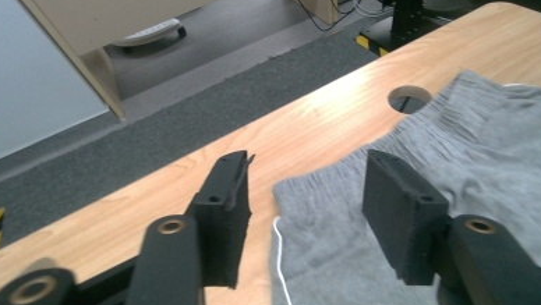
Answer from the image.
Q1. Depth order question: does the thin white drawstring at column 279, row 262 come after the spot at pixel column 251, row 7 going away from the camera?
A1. no

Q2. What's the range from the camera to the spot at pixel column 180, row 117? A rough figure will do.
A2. 1333mm

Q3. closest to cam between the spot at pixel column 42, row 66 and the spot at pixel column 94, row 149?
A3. the spot at pixel column 42, row 66

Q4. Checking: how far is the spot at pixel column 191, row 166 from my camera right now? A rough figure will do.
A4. 348mm

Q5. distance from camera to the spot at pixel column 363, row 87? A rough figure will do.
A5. 378mm

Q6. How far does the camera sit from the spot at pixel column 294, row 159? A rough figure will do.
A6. 326mm

